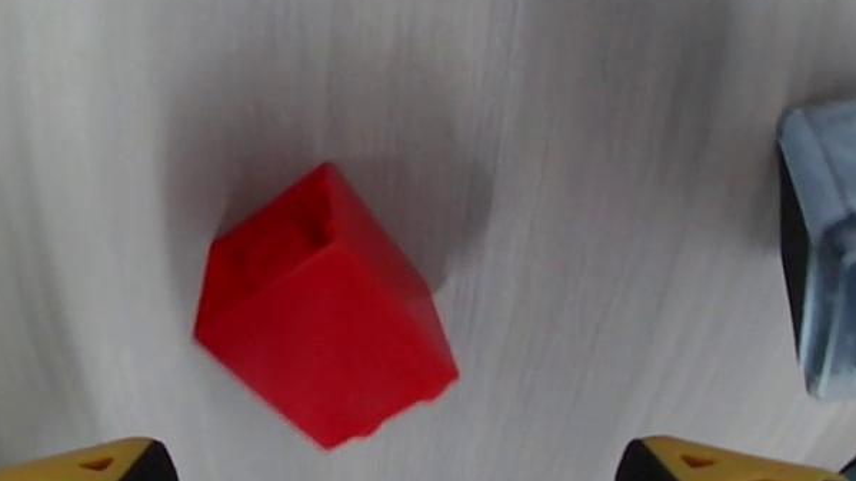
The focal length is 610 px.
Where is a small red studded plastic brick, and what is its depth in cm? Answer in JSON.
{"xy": [316, 311], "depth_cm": 9.8}
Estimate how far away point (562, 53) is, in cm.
11.7
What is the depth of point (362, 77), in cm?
11.4
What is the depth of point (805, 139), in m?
0.118
